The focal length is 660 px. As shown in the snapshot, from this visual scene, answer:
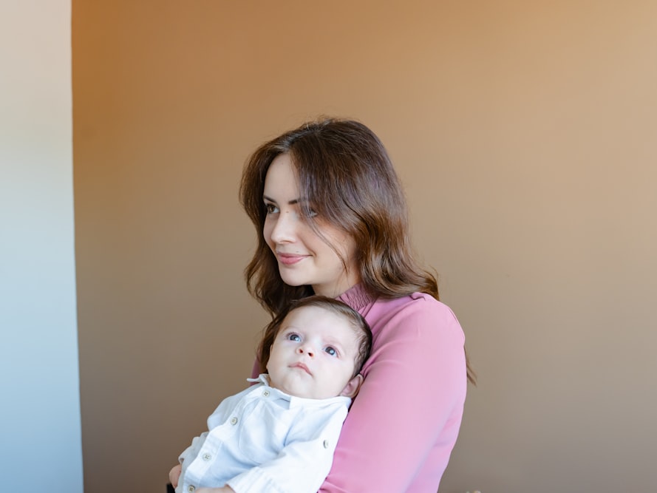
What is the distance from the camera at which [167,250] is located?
2996 mm

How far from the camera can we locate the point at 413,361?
1093mm

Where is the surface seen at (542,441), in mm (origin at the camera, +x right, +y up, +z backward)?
(621, -565, -1926)

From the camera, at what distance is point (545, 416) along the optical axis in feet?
6.32

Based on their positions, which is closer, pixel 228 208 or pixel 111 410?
pixel 228 208

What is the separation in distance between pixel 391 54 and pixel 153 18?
1371 mm

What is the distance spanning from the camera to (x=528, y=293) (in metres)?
1.96

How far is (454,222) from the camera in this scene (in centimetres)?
210

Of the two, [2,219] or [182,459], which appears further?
[2,219]

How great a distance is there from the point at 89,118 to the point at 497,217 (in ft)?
7.46

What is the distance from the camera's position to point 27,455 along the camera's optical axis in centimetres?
327

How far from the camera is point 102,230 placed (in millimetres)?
3305

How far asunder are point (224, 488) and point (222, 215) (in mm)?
1861

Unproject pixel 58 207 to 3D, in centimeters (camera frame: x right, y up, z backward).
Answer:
(-139, 20, -340)

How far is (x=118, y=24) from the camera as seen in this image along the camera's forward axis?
3231 mm

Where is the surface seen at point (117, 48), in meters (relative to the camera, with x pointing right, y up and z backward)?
(-1.03, 0.97, -3.23)

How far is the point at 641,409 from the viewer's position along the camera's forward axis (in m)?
1.79

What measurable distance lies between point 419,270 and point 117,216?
222 cm

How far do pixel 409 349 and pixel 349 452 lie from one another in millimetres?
200

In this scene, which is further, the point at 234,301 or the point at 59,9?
the point at 59,9

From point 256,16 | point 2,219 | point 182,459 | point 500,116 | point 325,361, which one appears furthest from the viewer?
point 2,219

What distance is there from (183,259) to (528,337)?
62.0 inches

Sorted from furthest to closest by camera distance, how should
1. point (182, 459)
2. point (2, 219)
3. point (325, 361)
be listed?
1. point (2, 219)
2. point (182, 459)
3. point (325, 361)
